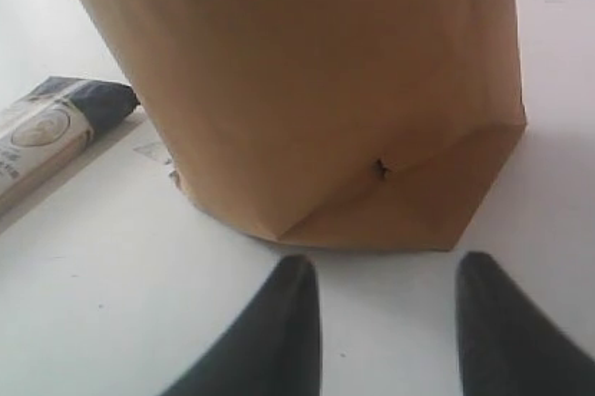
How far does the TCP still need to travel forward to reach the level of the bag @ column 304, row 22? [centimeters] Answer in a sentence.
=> Counting only the direction the gripper points, the bag @ column 304, row 22 is ahead of the jaw tips by 19.5cm.
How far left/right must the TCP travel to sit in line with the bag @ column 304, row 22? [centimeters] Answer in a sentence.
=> The lateral offset of the bag @ column 304, row 22 from the gripper fingertips is 2.8cm to the left.
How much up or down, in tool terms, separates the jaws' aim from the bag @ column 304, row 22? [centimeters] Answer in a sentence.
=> On the wrist cam picture, the bag @ column 304, row 22 is away from where the fingers aim, vertically, by 0.8cm up.
